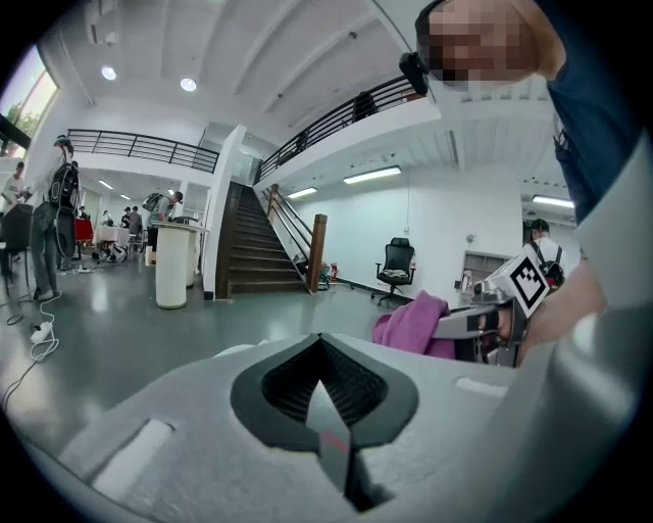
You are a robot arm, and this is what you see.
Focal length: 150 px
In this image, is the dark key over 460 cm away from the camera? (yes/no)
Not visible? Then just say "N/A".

N/A

